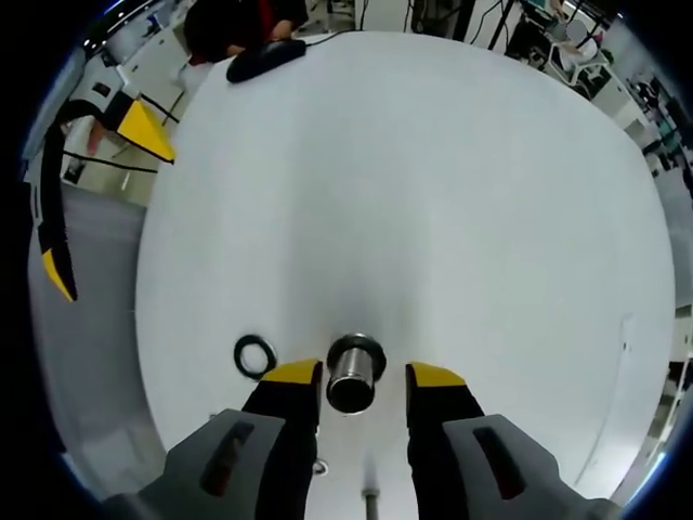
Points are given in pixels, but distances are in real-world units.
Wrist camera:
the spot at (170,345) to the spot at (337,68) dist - 32.9 cm
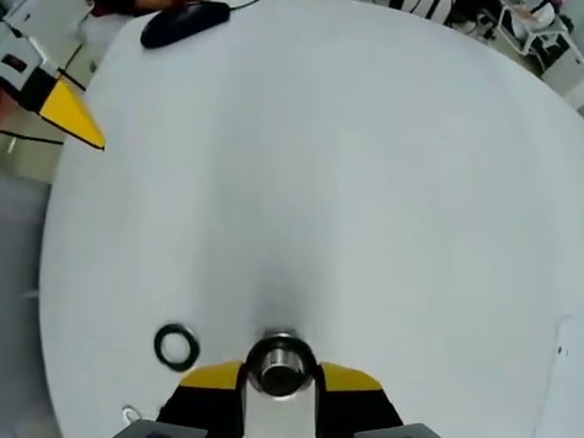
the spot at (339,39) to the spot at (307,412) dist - 34.7 cm
